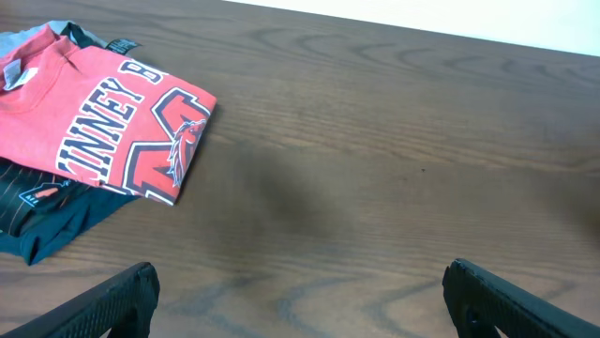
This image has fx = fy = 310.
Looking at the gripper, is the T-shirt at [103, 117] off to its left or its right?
left
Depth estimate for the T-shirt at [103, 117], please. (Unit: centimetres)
32.5 cm
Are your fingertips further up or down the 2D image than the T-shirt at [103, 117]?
down
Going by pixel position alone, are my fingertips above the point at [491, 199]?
no
